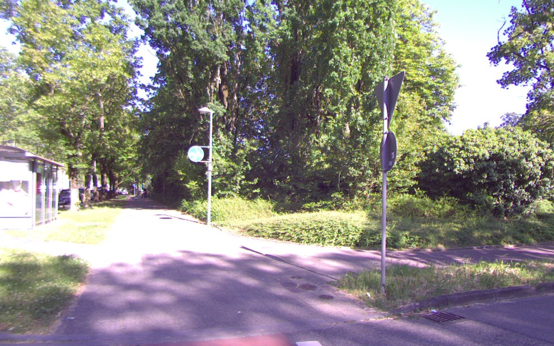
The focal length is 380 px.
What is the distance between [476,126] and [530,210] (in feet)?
11.7

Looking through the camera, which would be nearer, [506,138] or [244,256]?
[244,256]

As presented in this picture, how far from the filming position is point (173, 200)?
29882 mm

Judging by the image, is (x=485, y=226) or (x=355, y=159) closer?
(x=485, y=226)

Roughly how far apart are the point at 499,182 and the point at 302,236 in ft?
26.1

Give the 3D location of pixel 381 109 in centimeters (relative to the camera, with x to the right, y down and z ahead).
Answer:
(160, -94, 593)

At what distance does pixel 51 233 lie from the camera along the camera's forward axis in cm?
1115

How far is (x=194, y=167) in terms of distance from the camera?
24.4 metres

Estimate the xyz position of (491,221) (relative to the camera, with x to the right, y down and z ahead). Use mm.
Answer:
(7089, 1556, 12609)

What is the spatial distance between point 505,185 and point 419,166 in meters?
2.98

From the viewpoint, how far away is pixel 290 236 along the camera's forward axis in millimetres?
11127

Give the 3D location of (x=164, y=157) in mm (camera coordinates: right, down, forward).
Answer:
(-8972, -1144, 30636)

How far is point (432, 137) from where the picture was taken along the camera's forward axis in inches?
607

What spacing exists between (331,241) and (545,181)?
357 inches

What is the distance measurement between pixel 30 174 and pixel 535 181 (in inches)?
715

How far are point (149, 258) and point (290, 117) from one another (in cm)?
1445

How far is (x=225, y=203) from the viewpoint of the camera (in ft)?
51.9

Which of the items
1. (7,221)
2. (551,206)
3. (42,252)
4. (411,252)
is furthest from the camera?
(551,206)

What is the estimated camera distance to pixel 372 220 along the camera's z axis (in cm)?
1126

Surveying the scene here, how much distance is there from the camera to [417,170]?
14886mm

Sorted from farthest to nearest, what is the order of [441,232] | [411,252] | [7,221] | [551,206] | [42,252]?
1. [551,206]
2. [7,221]
3. [441,232]
4. [411,252]
5. [42,252]

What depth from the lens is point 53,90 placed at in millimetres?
20076

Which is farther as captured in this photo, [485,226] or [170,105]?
[170,105]
